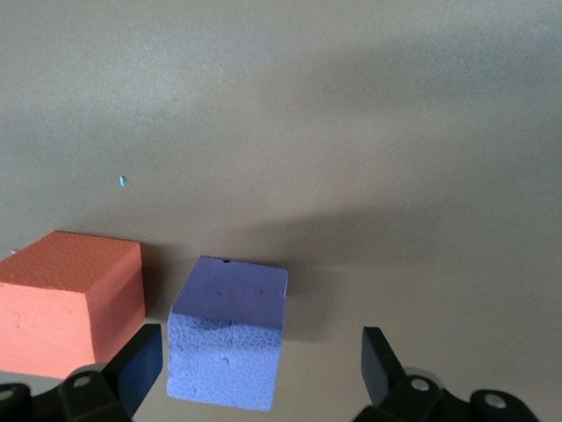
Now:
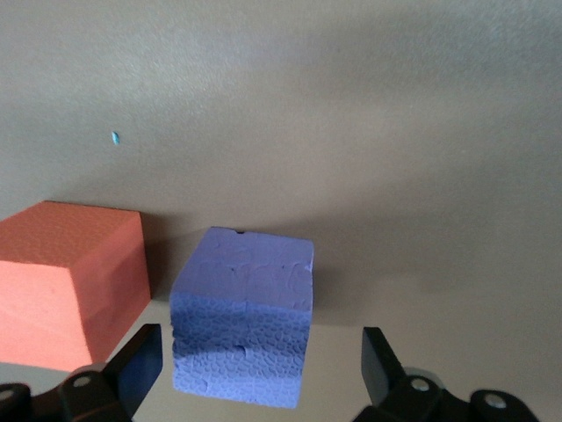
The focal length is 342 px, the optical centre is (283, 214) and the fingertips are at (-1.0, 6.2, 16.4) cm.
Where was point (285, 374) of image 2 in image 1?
[262, 382]
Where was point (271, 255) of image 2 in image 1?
[252, 282]
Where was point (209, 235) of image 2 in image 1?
[200, 264]
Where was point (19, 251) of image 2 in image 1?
[41, 278]
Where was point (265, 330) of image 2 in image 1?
[245, 345]
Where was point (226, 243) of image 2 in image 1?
[214, 271]
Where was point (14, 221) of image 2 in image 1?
[32, 250]
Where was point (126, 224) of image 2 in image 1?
[128, 254]
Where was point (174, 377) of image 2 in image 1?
[168, 385]
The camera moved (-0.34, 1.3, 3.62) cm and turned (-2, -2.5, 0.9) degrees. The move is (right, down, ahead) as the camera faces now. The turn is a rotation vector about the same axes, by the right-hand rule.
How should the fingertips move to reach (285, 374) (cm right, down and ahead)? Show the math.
Match in image 1: (262, 382)
Lens distortion: small
Without the rotation = (262, 382) rotated by (2, 2.5, -0.9) degrees = (280, 367)
Parallax in y = 367 - 374 = -7 px, too small to triangulate
Depth ≈ 14.9 cm
Right of the camera = (x - centre x) * depth / focal length = (285 - 283) * 14.9 / 342 = 0.1 cm
Down from the camera = (y - centre y) * depth / focal length = (374 - 214) * 14.9 / 342 = 7.0 cm
From the fingertips = (right, down, depth) - fingertips = (0.1, 7.0, 14.9) - (-1.0, 6.2, 16.4) = (1.1, 0.8, -1.5) cm
Between the fingers? yes
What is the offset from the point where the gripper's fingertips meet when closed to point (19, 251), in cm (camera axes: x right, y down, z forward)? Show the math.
Match in image 1: (41, 278)
Lens distortion: small
Without the rotation = (41, 278) rotated by (2, 2.5, -0.9) degrees = (65, 268)
Parallax in x = 65 - 19 = 46 px
Pixels from centre = 65 - 283 = -218 px
Depth = (focal length * move right - pixels from centre * move ahead) / parallax = (342 * (-0.34) - (-218) * 3.62) / 46 = (-116.28 - (-789.16)) / 46 = 672.88 / 46 = 14.6 cm
Right of the camera = (x - centre x) * depth / focal length = (19 - 283) * 14.6 / 342 = -11.3 cm
Down from the camera = (y - centre y) * depth / focal length = (251 - 214) * 14.6 / 342 = 1.6 cm
From the fingertips = (right, down, depth) - fingertips = (-11.3, 1.6, 14.6) - (-1.0, 6.2, 16.4) = (-10.3, -4.6, -1.8) cm
Between the fingers? no
